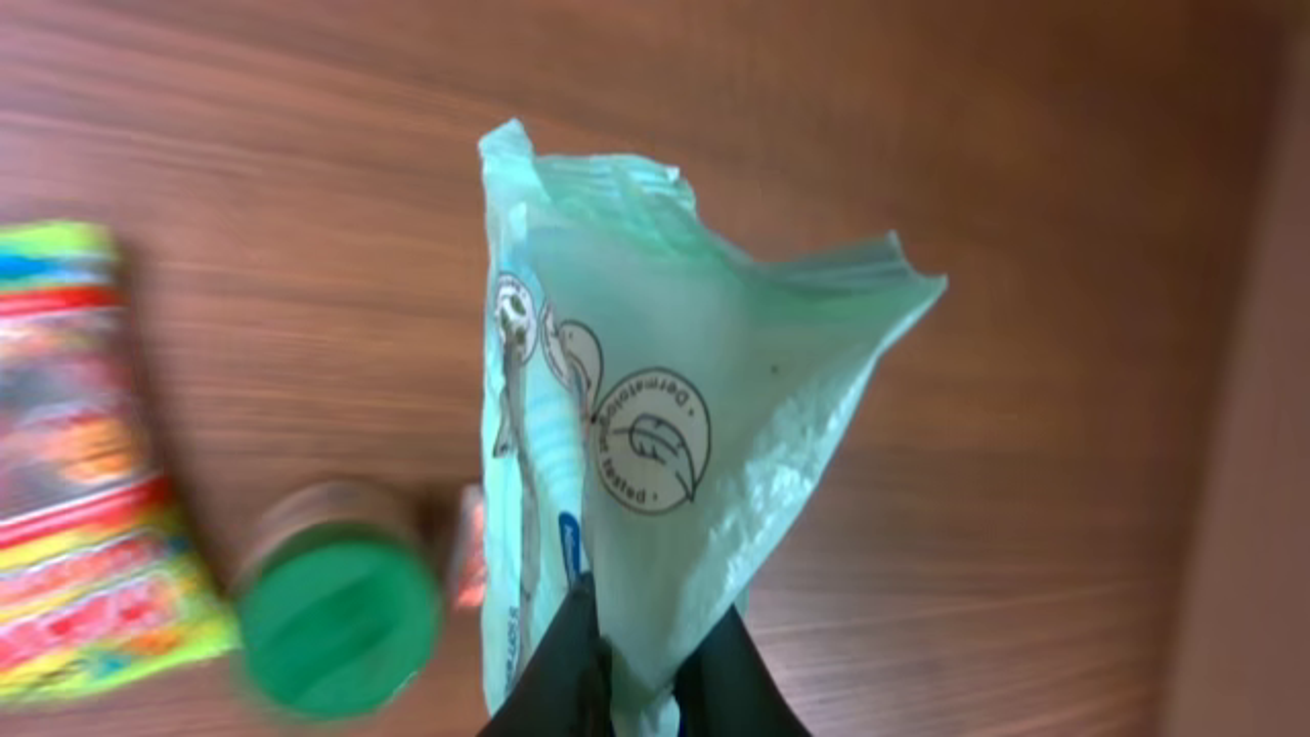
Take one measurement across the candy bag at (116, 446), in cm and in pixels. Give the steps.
True size ≈ 15.6 cm
Opposite edges: (116, 295), (116, 684)
Apparent size = 684 − 295 = 389 px
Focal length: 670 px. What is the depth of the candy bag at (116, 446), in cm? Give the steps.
Depth = focal length × true size ÷ apparent size = 670 × 15.6 ÷ 389 = 26.9 cm
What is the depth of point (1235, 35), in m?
0.55
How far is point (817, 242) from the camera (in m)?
0.39
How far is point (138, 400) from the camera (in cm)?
26.3
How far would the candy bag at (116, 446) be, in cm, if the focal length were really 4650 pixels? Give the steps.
Depth = focal length × true size ÷ apparent size = 4650 × 15.6 ÷ 389 = 186.5 cm
